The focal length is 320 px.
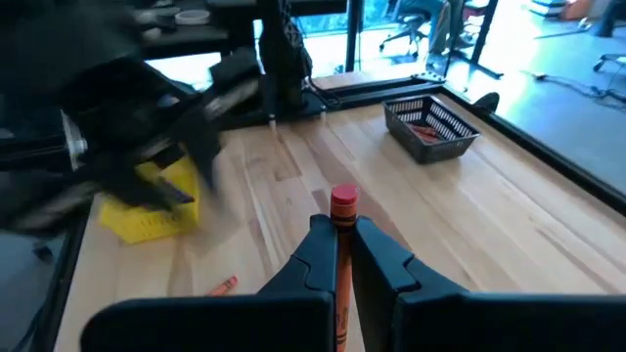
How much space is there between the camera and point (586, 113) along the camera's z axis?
248.6 cm

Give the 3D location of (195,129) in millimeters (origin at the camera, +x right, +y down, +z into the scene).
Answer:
(-80, -30, 204)

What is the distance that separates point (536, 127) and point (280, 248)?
2.588m

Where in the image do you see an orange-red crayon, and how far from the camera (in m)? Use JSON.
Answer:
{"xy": [341, 256], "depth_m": 0.075}

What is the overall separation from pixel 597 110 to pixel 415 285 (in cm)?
337.6

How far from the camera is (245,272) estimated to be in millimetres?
382

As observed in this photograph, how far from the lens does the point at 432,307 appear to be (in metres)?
0.046

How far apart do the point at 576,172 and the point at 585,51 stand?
4.128m

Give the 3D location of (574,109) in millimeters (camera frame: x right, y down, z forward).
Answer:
(2077, -548, 2555)

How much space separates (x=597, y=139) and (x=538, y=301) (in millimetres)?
2939

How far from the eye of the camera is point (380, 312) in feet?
0.225

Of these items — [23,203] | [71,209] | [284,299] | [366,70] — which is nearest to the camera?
[284,299]

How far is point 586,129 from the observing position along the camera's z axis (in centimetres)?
231.4

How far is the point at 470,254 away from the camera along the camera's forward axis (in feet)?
1.326

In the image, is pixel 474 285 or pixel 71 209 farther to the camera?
pixel 474 285

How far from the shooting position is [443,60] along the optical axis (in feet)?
10.222

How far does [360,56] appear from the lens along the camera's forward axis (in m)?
3.148
